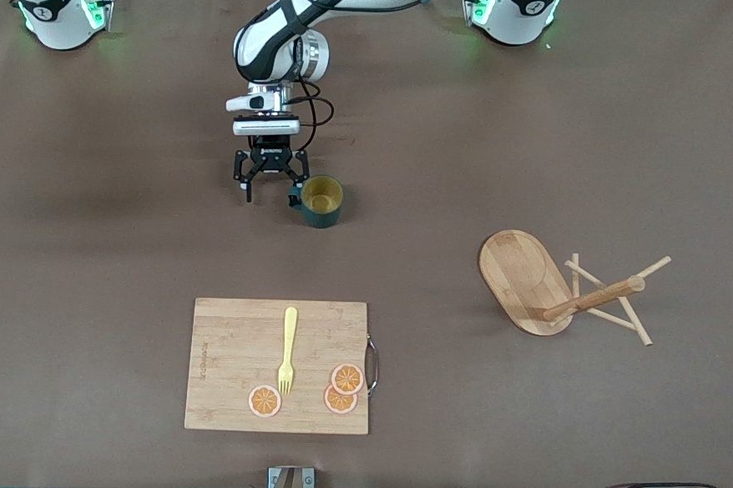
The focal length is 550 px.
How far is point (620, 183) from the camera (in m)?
1.156
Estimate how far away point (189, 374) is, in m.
1.017
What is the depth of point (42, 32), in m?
1.252
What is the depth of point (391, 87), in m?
1.240
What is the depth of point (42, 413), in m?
1.007
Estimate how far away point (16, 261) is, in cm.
111.3
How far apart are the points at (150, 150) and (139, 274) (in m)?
0.276
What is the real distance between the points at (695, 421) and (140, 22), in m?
1.399
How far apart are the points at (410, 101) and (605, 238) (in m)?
0.490
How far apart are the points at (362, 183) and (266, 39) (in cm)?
40.2
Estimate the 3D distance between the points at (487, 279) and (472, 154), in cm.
27.4
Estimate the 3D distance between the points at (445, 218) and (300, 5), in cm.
53.7
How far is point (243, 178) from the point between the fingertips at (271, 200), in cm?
7.1
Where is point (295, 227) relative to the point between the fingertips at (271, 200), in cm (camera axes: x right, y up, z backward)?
4.9, -5.4, -3.1
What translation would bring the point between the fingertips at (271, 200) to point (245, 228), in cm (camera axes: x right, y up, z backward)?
-5.6, -5.8, -3.0
